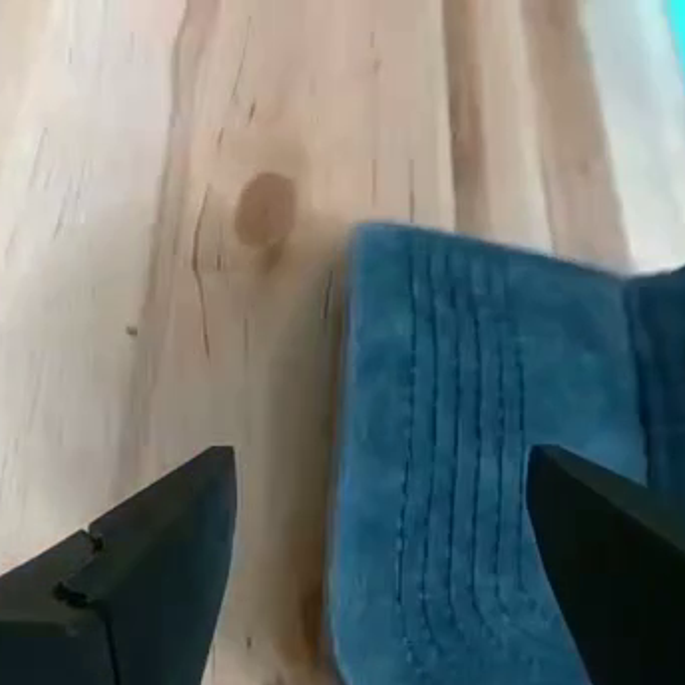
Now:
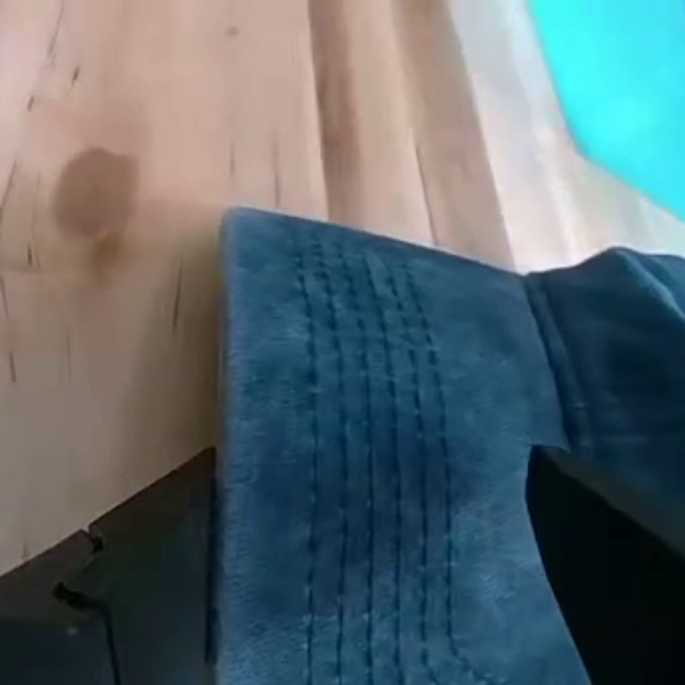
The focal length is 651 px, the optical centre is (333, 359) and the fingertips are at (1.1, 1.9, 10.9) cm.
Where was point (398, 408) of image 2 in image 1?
[483, 388]
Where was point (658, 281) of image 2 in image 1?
out of view
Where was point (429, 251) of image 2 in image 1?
[533, 257]
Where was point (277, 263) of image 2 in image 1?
[392, 270]
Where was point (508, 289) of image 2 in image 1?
[605, 291]
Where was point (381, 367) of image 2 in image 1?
[471, 355]
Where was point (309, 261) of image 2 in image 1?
[418, 268]
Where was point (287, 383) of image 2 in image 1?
[392, 364]
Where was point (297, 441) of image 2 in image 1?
[397, 409]
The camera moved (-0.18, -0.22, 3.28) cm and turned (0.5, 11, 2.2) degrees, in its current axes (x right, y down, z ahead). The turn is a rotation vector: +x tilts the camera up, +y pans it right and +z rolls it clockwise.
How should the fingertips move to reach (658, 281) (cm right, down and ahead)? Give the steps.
Match in image 1: out of view, so can't triangulate
Depth ≈ 15.6 cm
Right of the camera = (x − centre x) × depth / focal length = (658 − 333) × 15.6 / 651 = 7.8 cm
Down from the camera = (y − centre y) × depth / focal length = (281 − 359) × 15.6 / 651 = -1.9 cm
Offset = (right, down, depth) − fingertips = (7.8, -1.9, 15.6) − (1.1, 1.9, 10.9) = (6.7, -3.8, 4.7) cm
Would the fingertips close on that exact spot? no
